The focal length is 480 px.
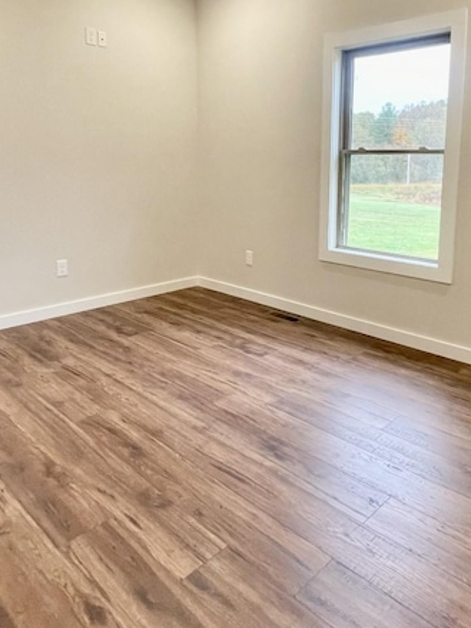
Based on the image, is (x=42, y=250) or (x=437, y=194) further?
(x=42, y=250)

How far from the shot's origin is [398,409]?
99.0 inches

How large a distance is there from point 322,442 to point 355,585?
0.75 m

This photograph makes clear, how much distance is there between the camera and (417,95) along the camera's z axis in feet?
9.52

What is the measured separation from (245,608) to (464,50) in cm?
288

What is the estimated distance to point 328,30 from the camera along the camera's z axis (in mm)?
3118

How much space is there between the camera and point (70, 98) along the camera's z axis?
11.7ft

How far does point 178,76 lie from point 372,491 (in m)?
3.73

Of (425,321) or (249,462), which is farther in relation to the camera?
(425,321)

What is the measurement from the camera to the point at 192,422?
2.48 meters

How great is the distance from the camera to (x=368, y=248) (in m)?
3.47

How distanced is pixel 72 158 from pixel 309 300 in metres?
2.20

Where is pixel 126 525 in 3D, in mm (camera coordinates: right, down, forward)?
(-359, 692, 1854)

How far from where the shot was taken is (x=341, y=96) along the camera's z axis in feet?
10.7

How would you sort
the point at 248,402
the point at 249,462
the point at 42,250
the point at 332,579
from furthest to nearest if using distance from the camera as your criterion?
the point at 42,250 → the point at 248,402 → the point at 249,462 → the point at 332,579

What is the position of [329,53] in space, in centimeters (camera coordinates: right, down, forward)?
(70, -192, 315)

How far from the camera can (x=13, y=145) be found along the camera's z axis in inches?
135

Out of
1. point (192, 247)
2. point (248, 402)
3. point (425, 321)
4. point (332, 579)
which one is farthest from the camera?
point (192, 247)

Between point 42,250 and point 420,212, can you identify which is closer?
point 420,212

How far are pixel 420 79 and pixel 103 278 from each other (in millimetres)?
2972

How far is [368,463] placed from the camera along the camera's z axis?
212 centimetres

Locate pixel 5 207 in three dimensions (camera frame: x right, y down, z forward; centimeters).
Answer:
(-166, -82, 354)

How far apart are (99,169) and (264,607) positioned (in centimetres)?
333
